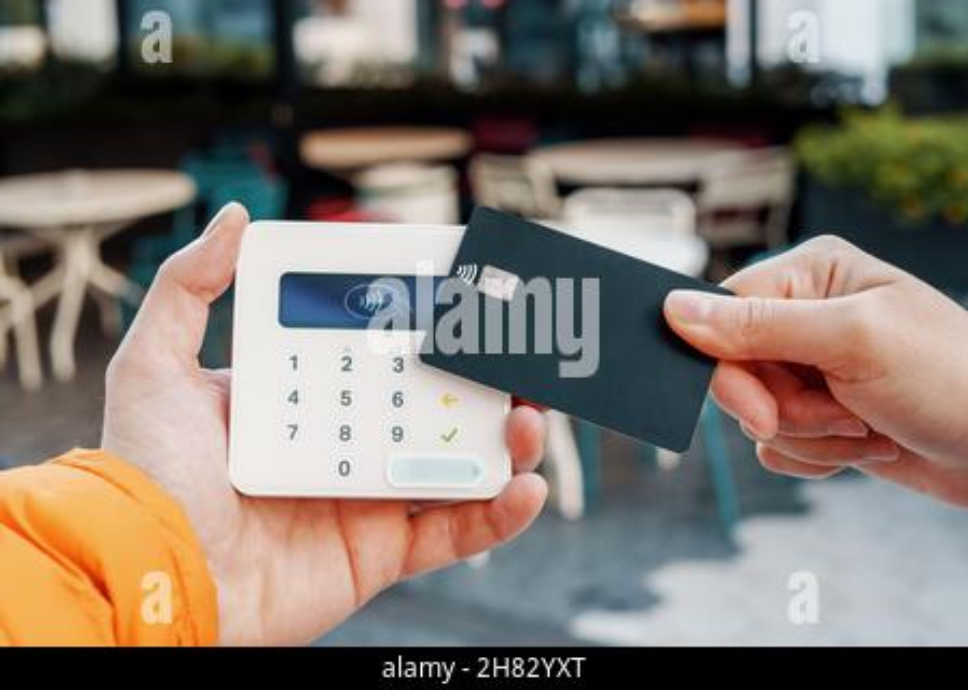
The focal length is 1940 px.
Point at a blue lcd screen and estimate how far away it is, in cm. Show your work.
Location: (350, 300)
Edges: (279, 302), (434, 294)
Size in the image = sqrt((434 - 279)**2 + (302 - 294)**2) = 155 px
Actual size ~ 4.8 cm
Depth = focal length * actual size / size in the image = 1940 * 4.8 / 155 = 60.1 cm
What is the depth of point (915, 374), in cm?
64.8
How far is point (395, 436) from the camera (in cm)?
59.6
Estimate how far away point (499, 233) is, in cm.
59.4
